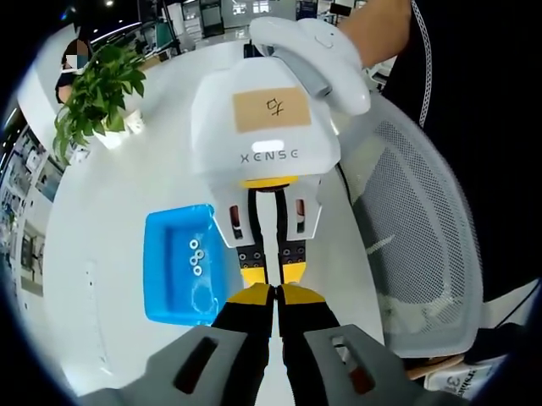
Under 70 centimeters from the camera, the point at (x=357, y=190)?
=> Yes
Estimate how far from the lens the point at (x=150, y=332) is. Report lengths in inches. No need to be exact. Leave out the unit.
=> 7
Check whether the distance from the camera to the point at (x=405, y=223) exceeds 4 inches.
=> Yes
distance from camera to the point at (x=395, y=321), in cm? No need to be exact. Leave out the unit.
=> 20
